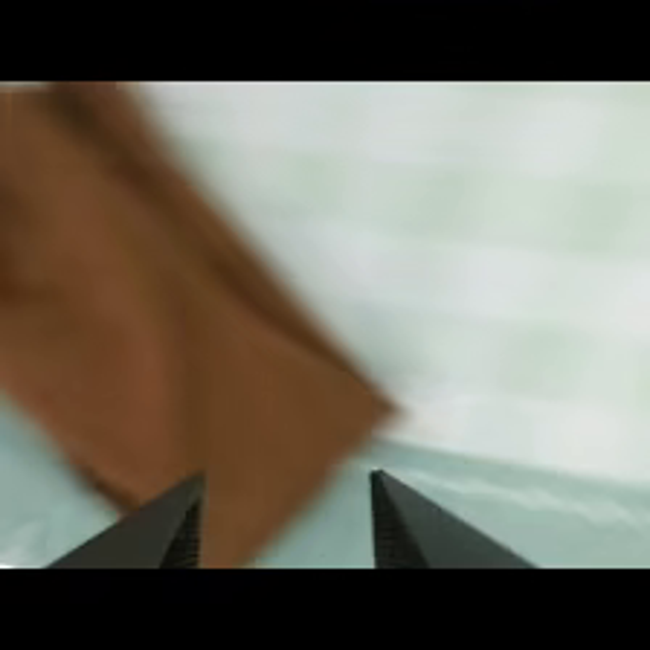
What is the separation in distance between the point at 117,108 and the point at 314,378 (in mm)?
199

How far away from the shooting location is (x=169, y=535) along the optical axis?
150 mm

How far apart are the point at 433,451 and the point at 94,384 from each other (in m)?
0.210

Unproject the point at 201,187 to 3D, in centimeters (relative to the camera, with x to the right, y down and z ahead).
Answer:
(-4.9, -10.5, 40.2)

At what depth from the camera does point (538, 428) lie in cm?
35.7

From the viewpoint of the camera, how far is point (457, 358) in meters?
0.368

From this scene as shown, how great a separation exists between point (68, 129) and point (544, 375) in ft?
1.011

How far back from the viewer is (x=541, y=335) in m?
0.350

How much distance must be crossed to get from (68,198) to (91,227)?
0.023 m

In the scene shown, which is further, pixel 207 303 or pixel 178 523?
pixel 207 303

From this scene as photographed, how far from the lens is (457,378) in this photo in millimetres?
370

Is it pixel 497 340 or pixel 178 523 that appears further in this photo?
pixel 497 340

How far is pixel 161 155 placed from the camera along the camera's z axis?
0.400 m

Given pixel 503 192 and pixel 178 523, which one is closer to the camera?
pixel 178 523

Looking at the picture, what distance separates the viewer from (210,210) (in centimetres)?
40.2

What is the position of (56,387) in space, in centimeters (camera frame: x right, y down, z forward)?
(-14.2, 1.7, 41.9)

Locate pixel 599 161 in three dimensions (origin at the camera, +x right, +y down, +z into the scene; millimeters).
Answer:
(156, -98, 328)

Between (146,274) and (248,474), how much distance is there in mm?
135

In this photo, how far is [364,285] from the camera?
382 mm

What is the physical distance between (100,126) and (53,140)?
0.030m

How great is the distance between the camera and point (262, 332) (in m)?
0.397
